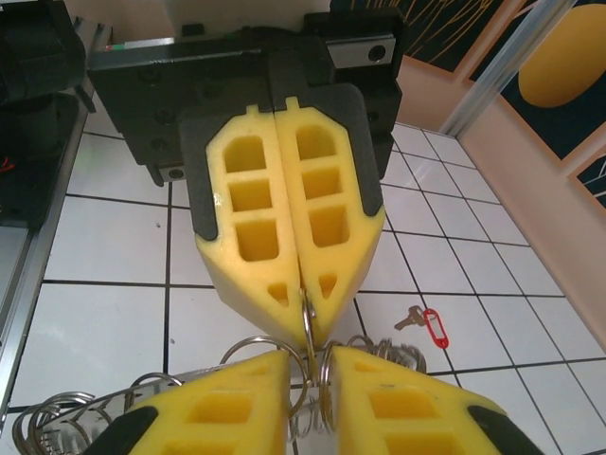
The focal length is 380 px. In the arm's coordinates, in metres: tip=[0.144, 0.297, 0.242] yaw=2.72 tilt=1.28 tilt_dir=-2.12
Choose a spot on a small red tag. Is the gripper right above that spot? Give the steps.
Small red tag: pixel (435, 328)
Spot straight below the gripper: below the image
Error right in the image: about 0.256 m
Error up in the image: about 0.191 m
Image right, in the arm's axes = (cos(yaw), sin(yaw)) = (cos(2.72), sin(2.72)) = (-0.912, 0.409)
Image up, in the arm's axes = (-sin(yaw), cos(yaw)) = (-0.409, -0.912)
Move = error right * image right + error up * image up = 0.256 * (-0.912, 0.409) + 0.191 * (-0.409, -0.912) = (-0.312, -0.069) m
Target = tip + move = (0.144, 0.297) + (-0.312, -0.069) = (-0.168, 0.228) m
Length of the move = sqrt((-0.312)^2 + (-0.069)^2) = 0.320 m
Lined up (within 0.02 m)? 0.320 >= 0.02, so no
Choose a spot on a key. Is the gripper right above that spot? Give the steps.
Key: pixel (409, 319)
Spot straight below the gripper: below the image
Error right in the image: about 0.222 m
Error up in the image: about 0.194 m
Image right, in the arm's axes = (cos(yaw), sin(yaw)) = (cos(2.72), sin(2.72)) = (-0.912, 0.409)
Image up, in the arm's axes = (-sin(yaw), cos(yaw)) = (-0.409, -0.912)
Move = error right * image right + error up * image up = 0.222 * (-0.912, 0.409) + 0.194 * (-0.409, -0.912) = (-0.282, -0.086) m
Target = tip + move = (0.144, 0.297) + (-0.282, -0.086) = (-0.138, 0.211) m
Length of the move = sqrt((-0.282)^2 + (-0.086)^2) = 0.295 m
Lined up (within 0.02 m)? 0.295 >= 0.02, so no
